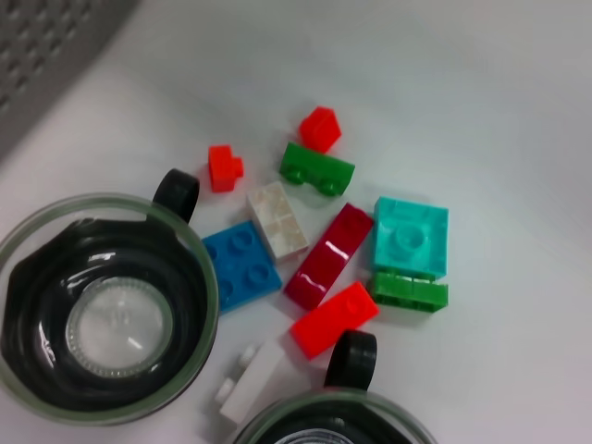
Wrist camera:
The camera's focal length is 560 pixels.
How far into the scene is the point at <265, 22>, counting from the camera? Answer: 28.4 centimetres
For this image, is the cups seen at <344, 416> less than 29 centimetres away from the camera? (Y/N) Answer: Y
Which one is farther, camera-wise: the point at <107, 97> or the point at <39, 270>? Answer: the point at <107, 97>
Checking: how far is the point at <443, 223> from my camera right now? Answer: 24.9 centimetres
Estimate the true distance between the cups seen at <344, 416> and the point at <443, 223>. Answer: 10.4 centimetres
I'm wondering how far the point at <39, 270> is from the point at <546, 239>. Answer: 21.8 centimetres
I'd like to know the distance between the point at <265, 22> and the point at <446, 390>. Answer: 19.3 centimetres
